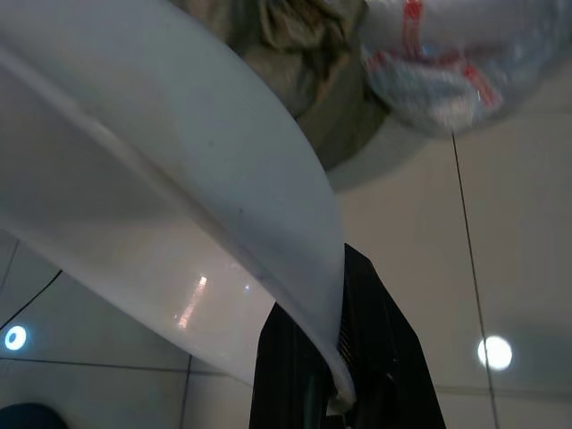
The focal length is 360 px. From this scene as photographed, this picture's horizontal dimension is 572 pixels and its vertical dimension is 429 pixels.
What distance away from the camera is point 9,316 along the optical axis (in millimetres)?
917

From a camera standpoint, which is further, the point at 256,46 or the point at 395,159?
the point at 395,159

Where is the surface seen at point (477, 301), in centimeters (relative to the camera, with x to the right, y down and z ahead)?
(37.3, 17.9, 70.1)

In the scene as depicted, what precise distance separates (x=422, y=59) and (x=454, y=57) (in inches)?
2.53

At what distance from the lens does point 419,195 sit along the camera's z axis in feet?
2.685

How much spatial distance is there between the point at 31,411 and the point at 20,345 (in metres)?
0.160

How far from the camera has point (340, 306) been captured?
0.237 ft

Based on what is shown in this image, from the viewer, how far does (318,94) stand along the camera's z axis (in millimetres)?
553

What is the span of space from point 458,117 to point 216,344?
0.851m

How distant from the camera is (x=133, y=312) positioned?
7.02 inches

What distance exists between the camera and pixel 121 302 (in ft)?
0.597

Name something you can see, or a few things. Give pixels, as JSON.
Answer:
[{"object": "bowl", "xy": [169, 224]}]

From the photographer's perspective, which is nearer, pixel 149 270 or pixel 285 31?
pixel 149 270

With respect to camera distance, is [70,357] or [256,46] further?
[70,357]

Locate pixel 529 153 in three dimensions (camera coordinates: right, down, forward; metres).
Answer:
(0.553, -0.129, 0.818)

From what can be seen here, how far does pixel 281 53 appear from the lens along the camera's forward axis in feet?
1.720

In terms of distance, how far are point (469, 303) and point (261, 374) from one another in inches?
29.53

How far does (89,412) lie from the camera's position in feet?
2.716
